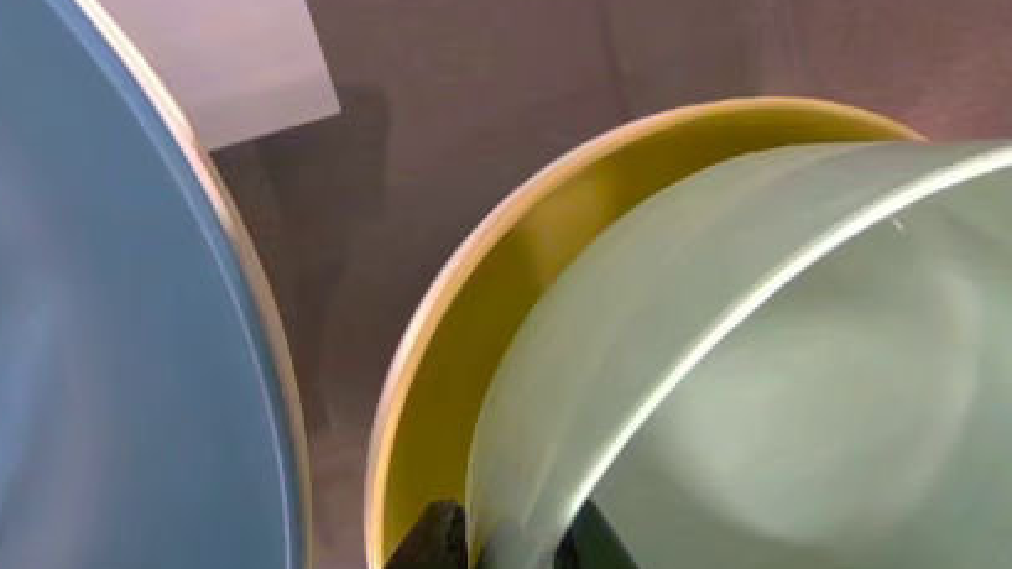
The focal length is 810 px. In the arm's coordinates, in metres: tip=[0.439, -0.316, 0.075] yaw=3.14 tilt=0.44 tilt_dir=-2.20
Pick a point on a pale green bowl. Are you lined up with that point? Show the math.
Pale green bowl: at (889, 431)
Going straight down, the gripper lands at: (418, 381)
Gap right in the image ~ 0.078 m
Gap up in the image ~ -0.003 m
Image right, in the arm's axes = (cos(yaw), sin(yaw)) = (cos(3.14), sin(3.14)) = (-1.000, 0.002)
Image up, in the arm's axes = (-sin(yaw), cos(yaw)) = (-0.002, -1.000)
Move = gap right * image right + gap up * image up = 0.078 * (-1.000, 0.002) + (-0.003) * (-0.002, -1.000) = (-0.078, 0.003) m
Goal = tip + move = (0.439, -0.316) + (-0.078, 0.003) = (0.361, -0.313) m
Length of the move = sqrt((-0.078)**2 + 0.003**2) = 0.078 m
Lined up (within 0.02 m)? 0.078 >= 0.02, so no
